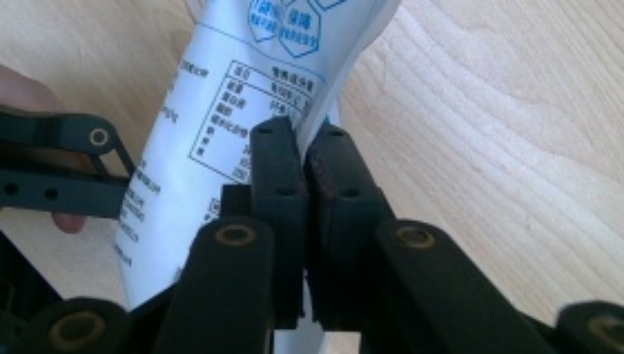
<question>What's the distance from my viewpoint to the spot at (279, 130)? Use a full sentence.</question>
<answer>In this image, the depth of the spot at (279, 130) is roughly 111 mm.</answer>
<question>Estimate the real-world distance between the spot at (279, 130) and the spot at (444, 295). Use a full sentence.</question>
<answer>The vector from the spot at (279, 130) to the spot at (444, 295) has a length of 59 mm.</answer>
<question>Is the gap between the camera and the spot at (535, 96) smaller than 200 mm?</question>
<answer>No</answer>
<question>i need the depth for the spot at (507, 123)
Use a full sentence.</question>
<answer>The spot at (507, 123) is at a depth of 273 mm.</answer>
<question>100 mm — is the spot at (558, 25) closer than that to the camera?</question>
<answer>No</answer>
